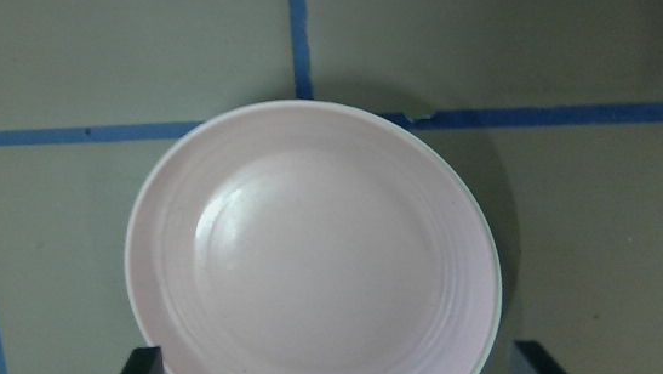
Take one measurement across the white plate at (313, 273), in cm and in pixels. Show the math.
True size: about 20.7 cm
Edge pixels: (126, 272), (498, 272)
Apparent size = 498 - 126 = 372 px
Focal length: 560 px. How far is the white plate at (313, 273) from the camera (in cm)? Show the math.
Distance = focal length * true size / apparent size = 560 * 20.7 / 372 = 31.2 cm
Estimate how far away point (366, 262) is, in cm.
32.2
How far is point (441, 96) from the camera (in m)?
0.301
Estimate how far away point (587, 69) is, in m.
0.281
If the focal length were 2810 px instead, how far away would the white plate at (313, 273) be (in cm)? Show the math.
Distance = focal length * true size / apparent size = 2810 * 20.7 / 372 = 156.4 cm
